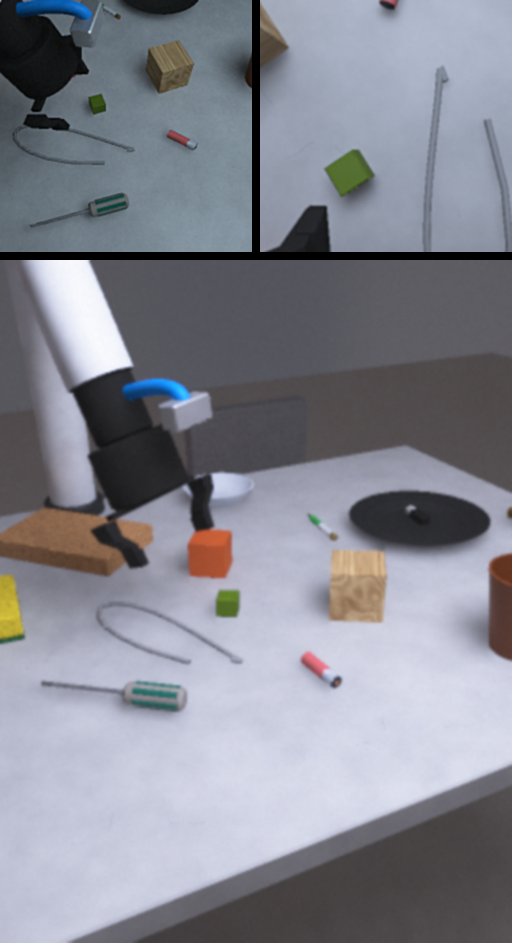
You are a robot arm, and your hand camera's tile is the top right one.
**Question:** Give an estimate of the distance between pixel <385, 156> and the block located at <349, 172>. (Unit: m) A rough figure will do. Digits only.
**Answer:** 0.03

**Question:** Who's farther from the camera here, the block located at <349, 172> or pixel <282, 152>?
**Answer:** pixel <282, 152>

**Question:** Please report the distance between the lens and pixel <414, 178>. (Unit: m) A rough figure will do. Digits only.
**Answer:** 0.23

**Question:** Can you measure pixel <282, 152> to pixel <364, 184>? (Unit: m) A rough figure will do. Digits only.
**Answer:** 0.07

